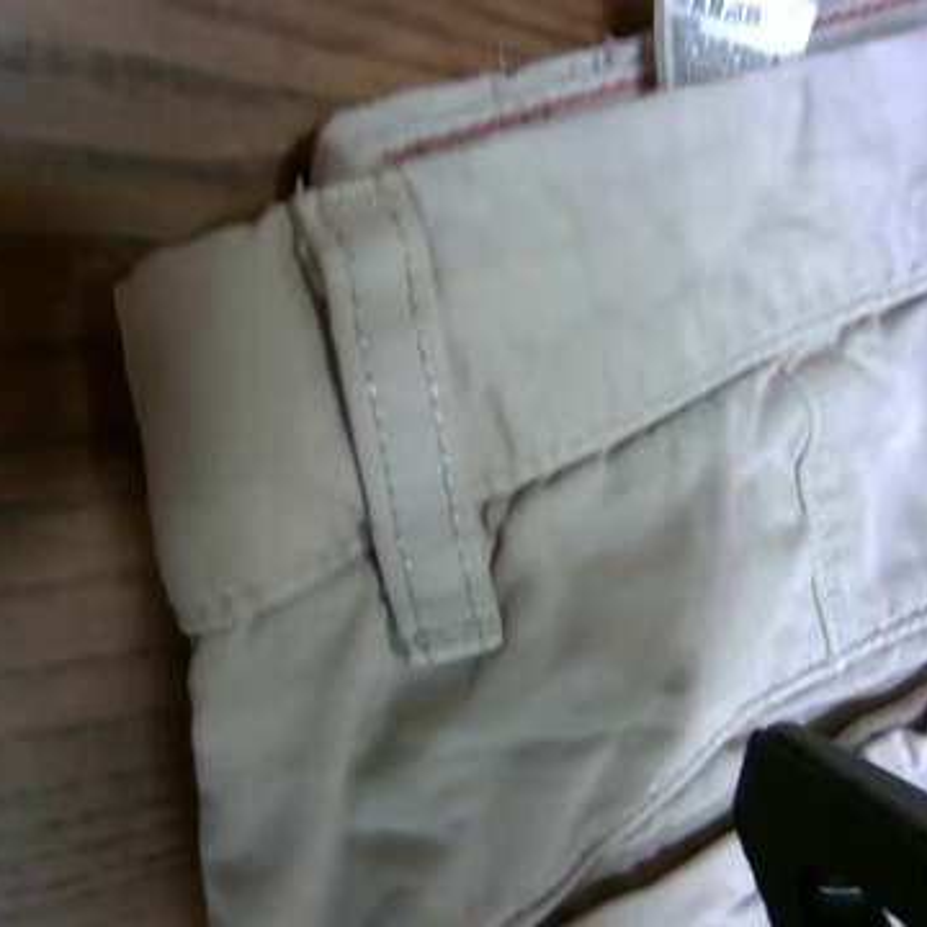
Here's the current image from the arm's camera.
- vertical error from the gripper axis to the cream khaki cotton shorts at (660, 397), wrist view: up: 3.5 centimeters
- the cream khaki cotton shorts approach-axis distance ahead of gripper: 2.7 centimeters
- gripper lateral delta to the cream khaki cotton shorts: right: 3.9 centimeters
